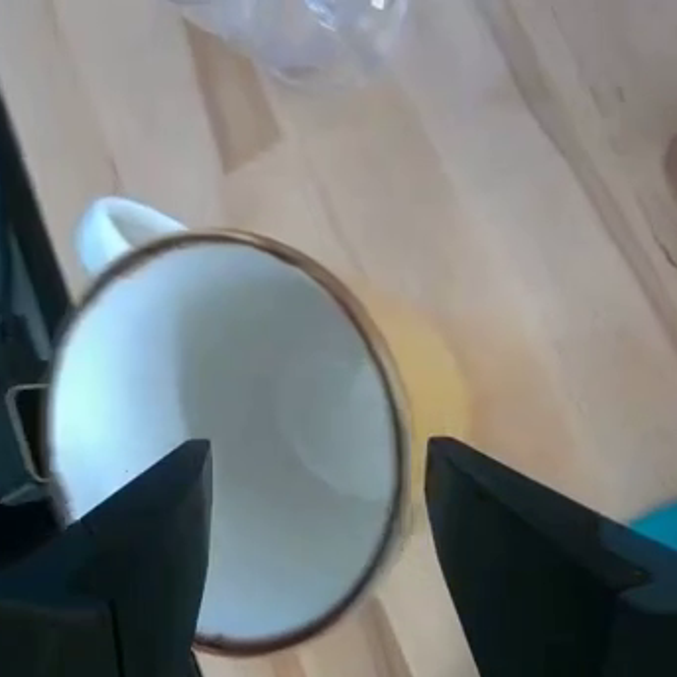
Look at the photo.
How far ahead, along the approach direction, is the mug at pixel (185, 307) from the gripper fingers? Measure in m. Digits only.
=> 0.071
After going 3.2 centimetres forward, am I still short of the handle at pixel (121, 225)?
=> Yes.
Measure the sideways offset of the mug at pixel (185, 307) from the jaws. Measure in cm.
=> 3.2 to the left
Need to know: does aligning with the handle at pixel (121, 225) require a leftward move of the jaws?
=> Yes.
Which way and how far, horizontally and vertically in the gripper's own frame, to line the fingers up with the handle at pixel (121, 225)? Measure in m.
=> 0.050 to the left, 0.027 up
